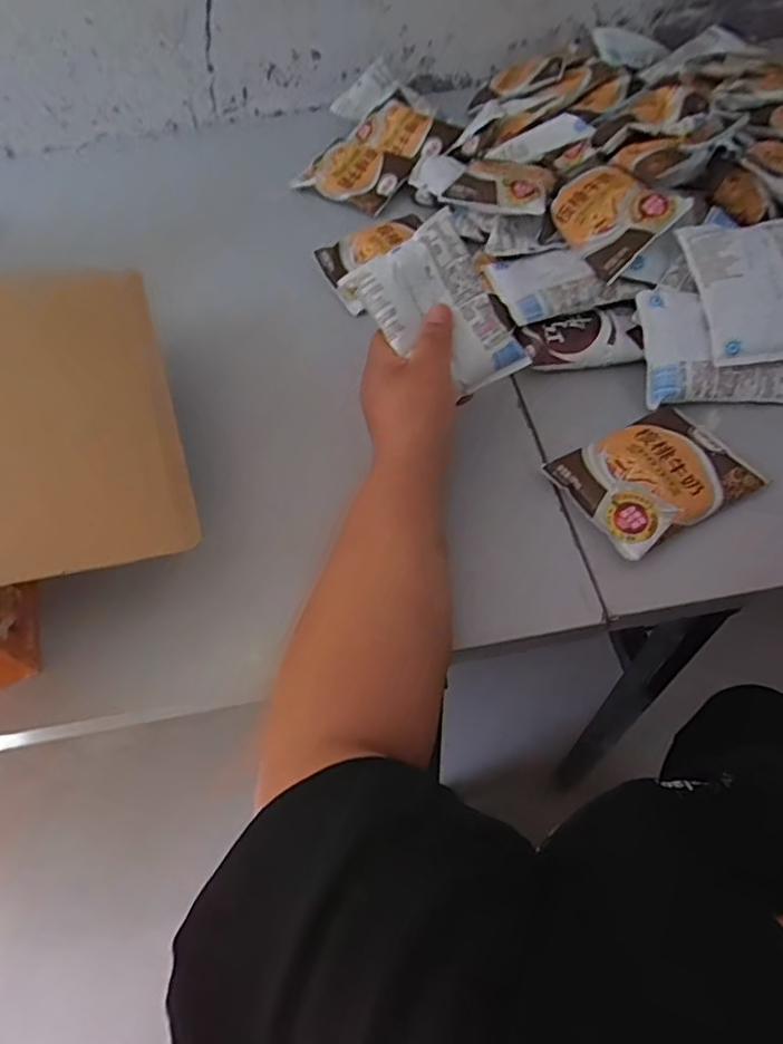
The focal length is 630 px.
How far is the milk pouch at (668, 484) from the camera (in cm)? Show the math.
Endpoints: (542, 466), (765, 484)
Actual size ≈ 16.6 cm
Size in pixels = √((765 − 542)² + (484 − 466)²) = 224 px
Depth = focal length × actual size / size in pixels = 630 × 16.6 / 224 = 46.7 cm
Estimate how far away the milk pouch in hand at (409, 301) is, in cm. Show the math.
Endpoints: (398, 246), (494, 382)
Actual size ≈ 12.2 cm
Size in pixels = √((494 − 398)² + (382 − 246)²) = 166 px
Depth = focal length × actual size / size in pixels = 630 × 12.2 / 166 = 46.3 cm
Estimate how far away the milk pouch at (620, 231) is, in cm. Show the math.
Endpoints: (600, 281), (689, 198)
Actual size ≈ 10.6 cm
Size in pixels = √((689 − 600)² + (281 − 198)²) = 122 px
Depth = focal length × actual size / size in pixels = 630 × 10.6 / 122 = 54.7 cm
